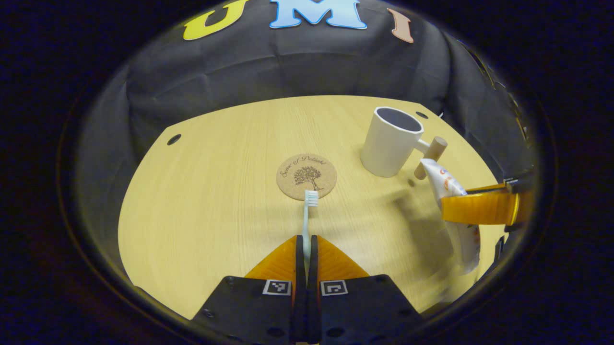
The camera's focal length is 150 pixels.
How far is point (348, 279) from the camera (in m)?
0.06
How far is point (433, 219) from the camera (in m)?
0.19
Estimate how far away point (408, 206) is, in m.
0.21
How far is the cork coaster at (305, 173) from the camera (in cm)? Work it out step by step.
Real size ≈ 9.9 cm
Edges: (276, 177), (336, 177)
Size in pixels = 336 - 276 = 60 px
Distance = focal length * real size / size in pixels = 150 * 9.9 / 60 = 24.8 cm
